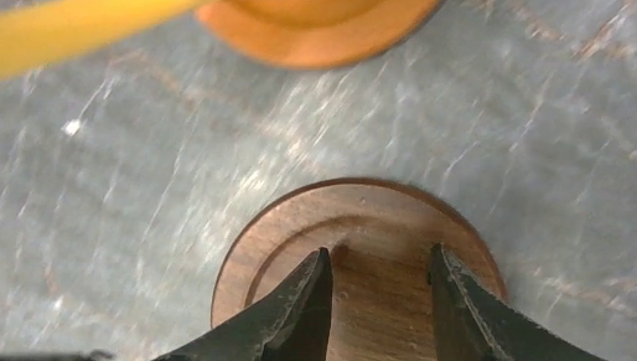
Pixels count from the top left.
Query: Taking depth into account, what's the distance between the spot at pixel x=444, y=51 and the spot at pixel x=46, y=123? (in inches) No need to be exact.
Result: approx. 5 in
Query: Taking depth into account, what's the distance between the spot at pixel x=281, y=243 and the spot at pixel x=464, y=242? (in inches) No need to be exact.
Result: approx. 2 in
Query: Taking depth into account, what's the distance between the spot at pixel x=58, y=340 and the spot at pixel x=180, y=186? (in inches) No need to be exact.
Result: approx. 3 in
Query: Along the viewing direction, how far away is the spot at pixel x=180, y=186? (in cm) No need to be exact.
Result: approx. 17 cm
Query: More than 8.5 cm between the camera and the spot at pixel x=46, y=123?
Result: yes
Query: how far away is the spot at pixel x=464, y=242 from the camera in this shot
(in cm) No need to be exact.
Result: approx. 15 cm
